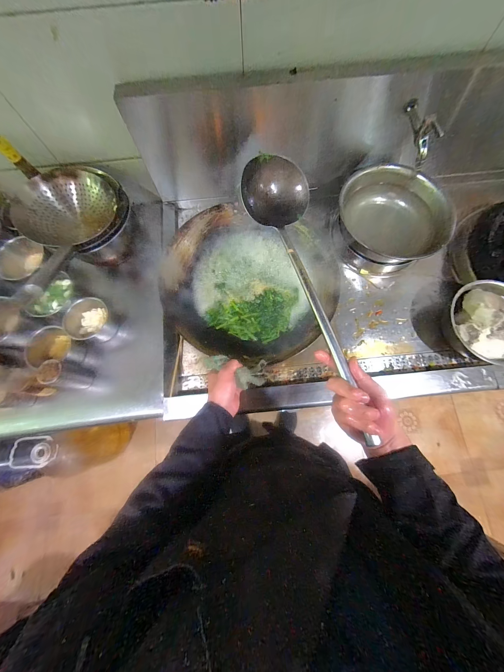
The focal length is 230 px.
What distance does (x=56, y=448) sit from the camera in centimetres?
94.7

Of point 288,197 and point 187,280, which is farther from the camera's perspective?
point 187,280

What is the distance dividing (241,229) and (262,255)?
3.94 inches

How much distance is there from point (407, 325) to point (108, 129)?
1.092m

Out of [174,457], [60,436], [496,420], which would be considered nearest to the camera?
[174,457]

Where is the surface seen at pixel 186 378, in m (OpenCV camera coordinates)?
(-0.205, 0.132, 0.731)

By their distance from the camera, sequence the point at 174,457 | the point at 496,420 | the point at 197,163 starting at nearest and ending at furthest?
the point at 174,457 → the point at 197,163 → the point at 496,420

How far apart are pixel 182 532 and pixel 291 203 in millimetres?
579

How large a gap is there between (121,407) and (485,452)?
1.863 meters

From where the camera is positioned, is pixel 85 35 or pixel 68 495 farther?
pixel 68 495

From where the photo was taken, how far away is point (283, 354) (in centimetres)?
57.1

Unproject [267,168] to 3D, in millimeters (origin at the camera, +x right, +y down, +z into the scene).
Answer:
(27, -288, 402)

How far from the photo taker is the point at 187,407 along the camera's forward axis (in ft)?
2.325

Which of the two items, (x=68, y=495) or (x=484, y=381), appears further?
(x=68, y=495)

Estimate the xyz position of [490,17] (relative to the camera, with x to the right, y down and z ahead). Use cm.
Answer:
(54.4, -72.7, 53.4)

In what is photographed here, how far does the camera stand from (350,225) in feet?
2.620

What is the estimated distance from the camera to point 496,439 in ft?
4.383

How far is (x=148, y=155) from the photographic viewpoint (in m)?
0.741

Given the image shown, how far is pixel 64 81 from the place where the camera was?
0.598 metres

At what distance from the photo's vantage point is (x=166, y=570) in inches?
13.09

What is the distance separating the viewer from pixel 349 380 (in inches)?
13.89

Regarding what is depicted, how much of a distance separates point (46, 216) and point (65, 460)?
3.033 feet

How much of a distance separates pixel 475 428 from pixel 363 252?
135.9cm
